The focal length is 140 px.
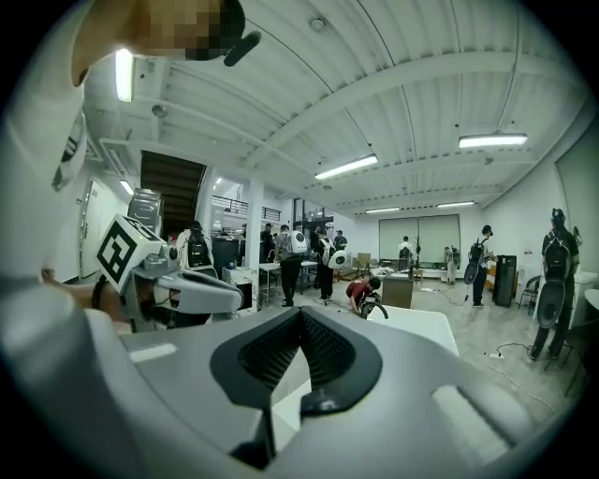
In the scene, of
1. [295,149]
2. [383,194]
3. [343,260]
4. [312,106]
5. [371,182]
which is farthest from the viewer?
[383,194]

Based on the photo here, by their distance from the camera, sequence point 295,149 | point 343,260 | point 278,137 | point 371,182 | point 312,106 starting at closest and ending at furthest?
point 312,106 → point 278,137 → point 295,149 → point 343,260 → point 371,182

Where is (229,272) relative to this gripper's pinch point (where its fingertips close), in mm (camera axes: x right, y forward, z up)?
(-1073, 1824, -503)

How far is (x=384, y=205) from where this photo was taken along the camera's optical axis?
4.28m

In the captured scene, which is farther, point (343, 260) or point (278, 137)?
point (343, 260)

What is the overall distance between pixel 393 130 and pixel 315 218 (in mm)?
3751

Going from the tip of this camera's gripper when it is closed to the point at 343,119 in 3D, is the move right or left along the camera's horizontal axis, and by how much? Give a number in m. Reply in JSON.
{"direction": "right", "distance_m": 0.554}

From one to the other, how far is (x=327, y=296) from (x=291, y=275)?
96.5cm

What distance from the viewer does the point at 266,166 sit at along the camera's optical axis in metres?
2.73

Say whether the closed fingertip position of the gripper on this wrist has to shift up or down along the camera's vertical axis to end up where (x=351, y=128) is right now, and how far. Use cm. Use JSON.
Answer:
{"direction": "up", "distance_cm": 157.2}

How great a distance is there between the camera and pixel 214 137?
5.796ft

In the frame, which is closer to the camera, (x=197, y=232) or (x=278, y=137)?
(x=197, y=232)

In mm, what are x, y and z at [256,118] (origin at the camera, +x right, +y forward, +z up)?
(-613, 1535, 1575)

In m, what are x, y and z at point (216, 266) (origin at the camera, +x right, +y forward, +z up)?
(-1.527, 2.266, -0.550)

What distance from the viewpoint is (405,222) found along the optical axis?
4403 mm

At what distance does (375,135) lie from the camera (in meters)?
1.73

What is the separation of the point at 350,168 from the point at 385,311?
2183mm

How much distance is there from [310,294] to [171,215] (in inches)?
157.42

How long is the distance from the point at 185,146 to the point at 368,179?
3876mm

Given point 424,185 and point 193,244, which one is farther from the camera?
point 424,185

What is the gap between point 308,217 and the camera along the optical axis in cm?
517.5

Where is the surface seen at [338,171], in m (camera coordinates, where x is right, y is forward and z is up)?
(0.630, 2.329, 1.122)

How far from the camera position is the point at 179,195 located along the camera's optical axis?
2.58 m

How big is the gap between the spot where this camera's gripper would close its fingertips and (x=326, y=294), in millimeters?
3015

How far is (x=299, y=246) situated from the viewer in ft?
8.47

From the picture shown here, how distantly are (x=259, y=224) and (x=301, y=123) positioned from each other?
196.2 centimetres

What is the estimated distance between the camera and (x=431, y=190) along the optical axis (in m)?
3.15
